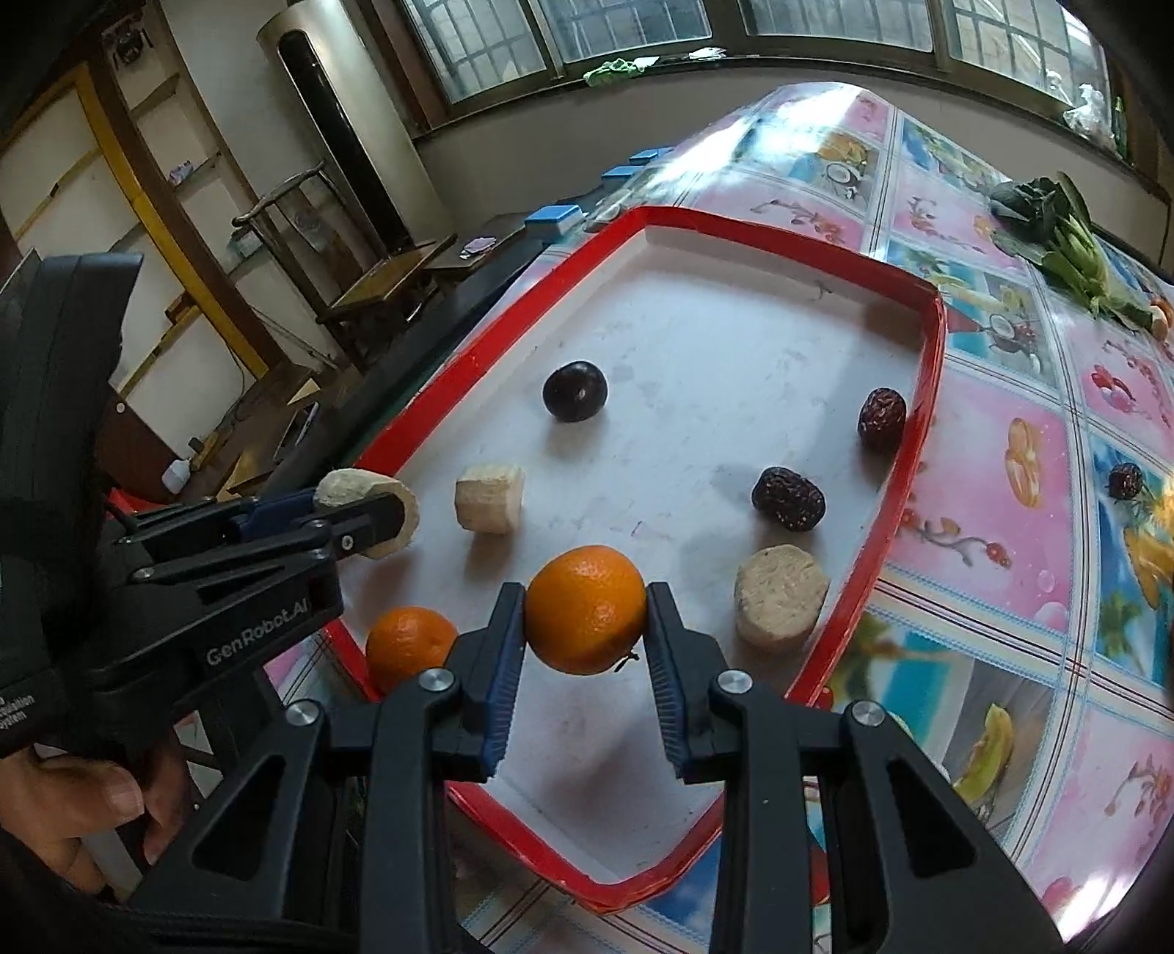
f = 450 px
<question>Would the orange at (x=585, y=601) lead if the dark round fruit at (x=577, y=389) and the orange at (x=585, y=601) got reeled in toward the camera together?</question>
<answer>Yes.</answer>
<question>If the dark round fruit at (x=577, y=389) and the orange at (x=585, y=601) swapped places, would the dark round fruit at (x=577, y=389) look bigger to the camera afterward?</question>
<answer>Yes.</answer>
